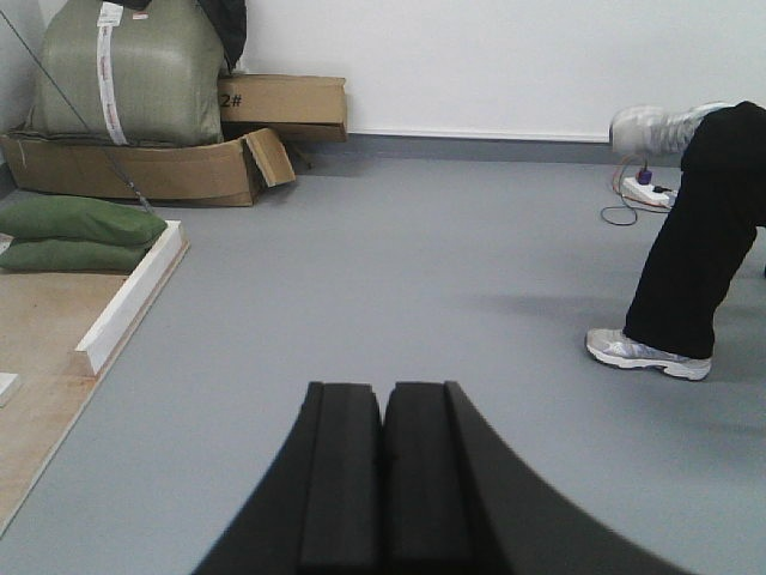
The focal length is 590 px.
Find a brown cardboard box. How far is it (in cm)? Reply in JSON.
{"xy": [302, 107], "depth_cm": 231.7}
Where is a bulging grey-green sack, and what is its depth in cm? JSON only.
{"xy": [165, 48], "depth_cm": 203.2}
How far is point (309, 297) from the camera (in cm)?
175.1
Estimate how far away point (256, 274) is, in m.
1.855
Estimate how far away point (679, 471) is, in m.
1.239
